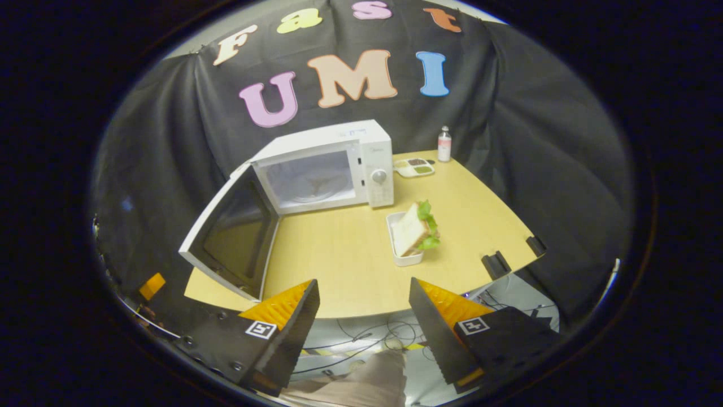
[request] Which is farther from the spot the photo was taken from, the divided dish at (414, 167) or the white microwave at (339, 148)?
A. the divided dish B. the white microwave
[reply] A.
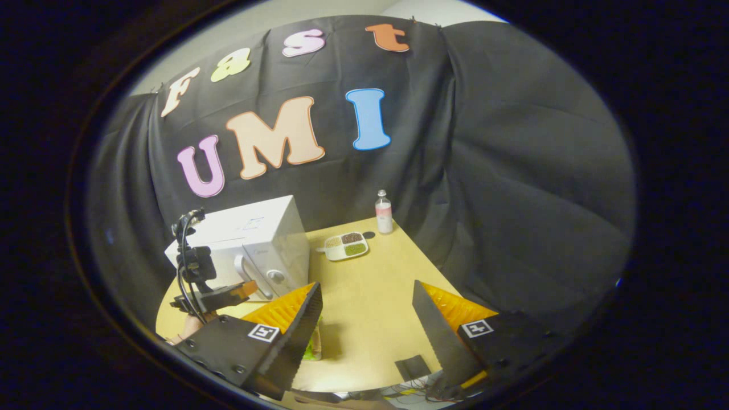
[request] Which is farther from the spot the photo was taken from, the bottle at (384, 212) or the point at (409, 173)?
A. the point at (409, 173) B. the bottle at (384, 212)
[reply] A.
